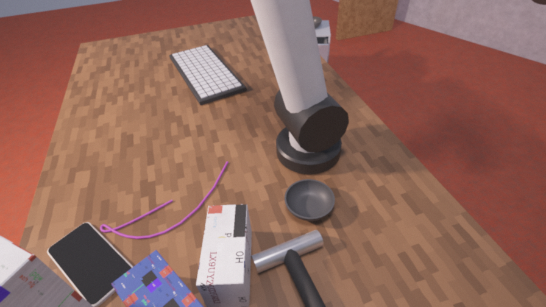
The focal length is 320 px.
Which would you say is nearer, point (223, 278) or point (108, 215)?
point (223, 278)

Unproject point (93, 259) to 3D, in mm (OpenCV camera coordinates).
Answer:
(-283, 167, 497)

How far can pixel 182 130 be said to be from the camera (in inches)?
28.96

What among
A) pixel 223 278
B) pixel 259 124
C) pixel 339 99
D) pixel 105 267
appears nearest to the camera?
pixel 223 278

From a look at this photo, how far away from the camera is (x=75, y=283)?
18.50 inches

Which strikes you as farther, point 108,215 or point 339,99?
point 339,99

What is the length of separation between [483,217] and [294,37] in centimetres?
152.4

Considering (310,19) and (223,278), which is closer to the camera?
(223,278)

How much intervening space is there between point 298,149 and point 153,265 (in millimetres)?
327

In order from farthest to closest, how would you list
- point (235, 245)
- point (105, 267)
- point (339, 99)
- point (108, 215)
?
point (339, 99)
point (108, 215)
point (105, 267)
point (235, 245)

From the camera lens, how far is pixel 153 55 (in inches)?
40.14

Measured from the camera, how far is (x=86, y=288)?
1.522 feet

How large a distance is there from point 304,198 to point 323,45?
3.807ft

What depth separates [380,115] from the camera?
83.23 inches

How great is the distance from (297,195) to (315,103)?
0.169m

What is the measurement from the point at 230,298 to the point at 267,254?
80 mm

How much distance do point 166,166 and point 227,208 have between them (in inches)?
9.43

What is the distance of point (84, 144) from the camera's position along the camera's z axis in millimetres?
715

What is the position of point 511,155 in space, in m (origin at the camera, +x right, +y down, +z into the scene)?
(1.358, 0.009, 1.798)

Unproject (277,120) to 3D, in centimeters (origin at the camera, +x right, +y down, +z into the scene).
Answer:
(1.1, -7.7, 74.4)

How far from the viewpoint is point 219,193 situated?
0.593 m

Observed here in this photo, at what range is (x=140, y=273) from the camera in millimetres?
402

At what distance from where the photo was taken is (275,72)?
50.6 centimetres
